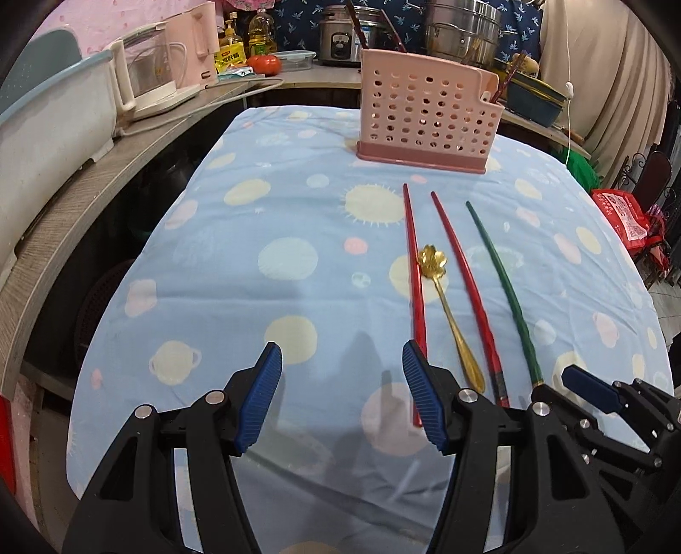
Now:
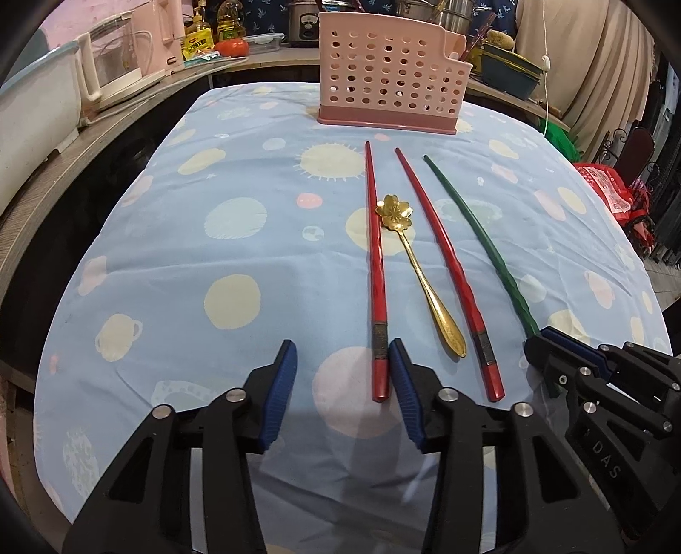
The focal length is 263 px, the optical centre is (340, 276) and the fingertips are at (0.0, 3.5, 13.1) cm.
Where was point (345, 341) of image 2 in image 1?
[388, 378]
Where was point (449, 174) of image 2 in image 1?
[484, 222]
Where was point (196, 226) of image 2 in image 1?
[248, 263]
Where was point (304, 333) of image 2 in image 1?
[354, 370]
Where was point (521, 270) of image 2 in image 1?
[536, 315]
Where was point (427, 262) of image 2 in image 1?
[458, 309]
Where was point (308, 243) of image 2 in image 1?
[356, 289]
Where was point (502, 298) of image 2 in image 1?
[517, 342]
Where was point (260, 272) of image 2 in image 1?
[315, 315]
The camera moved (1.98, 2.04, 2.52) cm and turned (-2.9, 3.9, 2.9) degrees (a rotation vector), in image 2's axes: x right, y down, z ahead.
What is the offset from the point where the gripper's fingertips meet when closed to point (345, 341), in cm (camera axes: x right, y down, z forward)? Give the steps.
In image 1: (388, 378)
Lens distortion: too large to triangulate
Depth ≈ 13.1 cm
Right of the camera = (x - centre x) × depth / focal length = (345 - 340) × 13.1 / 263 = 0.2 cm
Down from the camera = (y - centre y) × depth / focal length = (341 - 276) × 13.1 / 263 = 3.2 cm
Offset = (right, down, depth) - fingertips = (0.2, 3.2, 13.1) - (0.0, 3.5, 13.1) = (0.2, -0.3, 0.0) cm
Is that point where the fingertips would close? yes
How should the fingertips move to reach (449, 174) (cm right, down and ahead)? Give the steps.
In image 1: (484, 222)
Lens distortion: too large to triangulate
Depth ≈ 22.6 cm
Right of the camera ≈ 10.6 cm
Down from the camera ≈ -9.9 cm
Offset = (right, down, depth) - fingertips = (10.6, -9.9, 22.6) - (0.0, 3.5, 13.1) = (10.6, -13.4, 9.5) cm
Is that point where the fingertips would close? no
